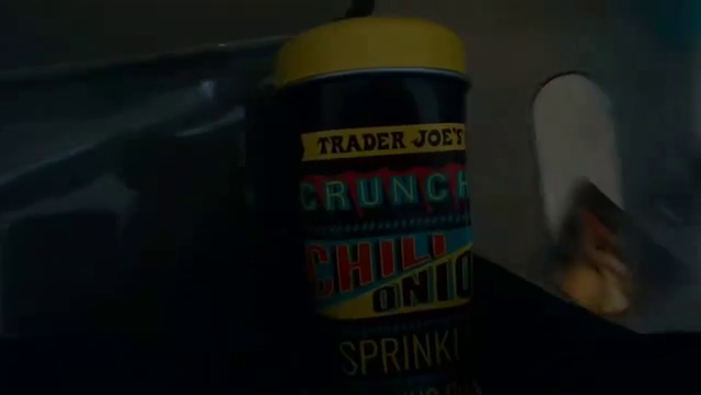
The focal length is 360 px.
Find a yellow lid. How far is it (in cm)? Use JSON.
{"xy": [374, 42], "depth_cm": 7.0}
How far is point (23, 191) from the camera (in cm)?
8.7
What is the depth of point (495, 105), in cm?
15.1
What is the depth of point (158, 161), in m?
0.098
